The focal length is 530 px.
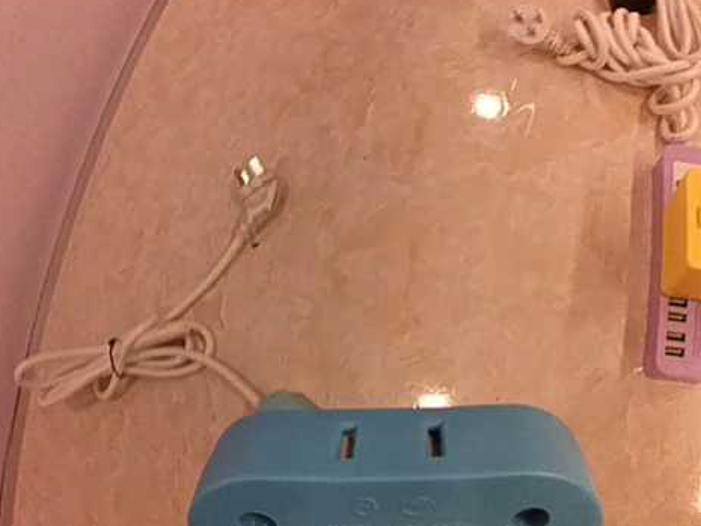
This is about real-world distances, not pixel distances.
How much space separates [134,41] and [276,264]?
36.0cm

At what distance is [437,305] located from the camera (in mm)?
361

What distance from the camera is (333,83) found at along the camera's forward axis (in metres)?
0.44

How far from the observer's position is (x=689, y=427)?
287mm

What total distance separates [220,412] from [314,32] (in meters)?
0.34

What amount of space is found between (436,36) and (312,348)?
277mm

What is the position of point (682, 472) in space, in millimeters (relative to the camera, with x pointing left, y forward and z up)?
(-215, 280, -135)

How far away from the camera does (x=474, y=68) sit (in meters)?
0.41

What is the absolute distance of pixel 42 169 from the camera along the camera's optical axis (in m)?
0.48

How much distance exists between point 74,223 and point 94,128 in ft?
0.39

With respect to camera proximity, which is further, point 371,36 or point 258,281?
point 371,36

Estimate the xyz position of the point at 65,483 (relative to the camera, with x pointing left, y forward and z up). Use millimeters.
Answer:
(266, 413, -196)

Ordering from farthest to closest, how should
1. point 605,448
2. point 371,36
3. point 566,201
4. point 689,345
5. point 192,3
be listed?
point 192,3
point 371,36
point 566,201
point 605,448
point 689,345

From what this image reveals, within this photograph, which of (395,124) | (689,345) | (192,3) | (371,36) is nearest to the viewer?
(689,345)

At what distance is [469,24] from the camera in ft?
1.37

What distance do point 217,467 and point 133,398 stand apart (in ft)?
1.25

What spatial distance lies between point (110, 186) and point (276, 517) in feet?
1.58

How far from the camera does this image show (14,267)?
1.533 feet

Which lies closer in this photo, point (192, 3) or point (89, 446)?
point (89, 446)

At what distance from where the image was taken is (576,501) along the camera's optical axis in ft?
0.22

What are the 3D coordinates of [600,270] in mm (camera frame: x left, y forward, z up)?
(-169, 334, -4)

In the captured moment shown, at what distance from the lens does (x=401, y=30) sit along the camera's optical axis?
0.44 meters

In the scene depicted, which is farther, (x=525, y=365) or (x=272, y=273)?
(x=272, y=273)
